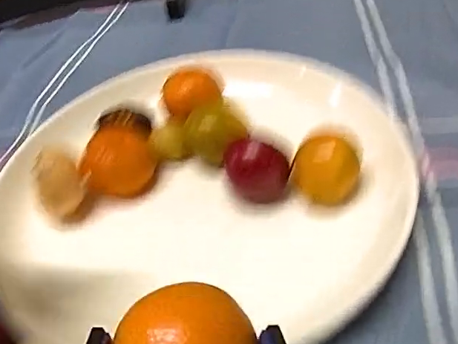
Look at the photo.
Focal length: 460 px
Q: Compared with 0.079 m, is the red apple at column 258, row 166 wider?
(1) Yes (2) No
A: (2) No
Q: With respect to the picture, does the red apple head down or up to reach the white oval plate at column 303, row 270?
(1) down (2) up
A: (1) down
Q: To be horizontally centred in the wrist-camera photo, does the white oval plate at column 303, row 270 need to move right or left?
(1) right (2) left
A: (2) left
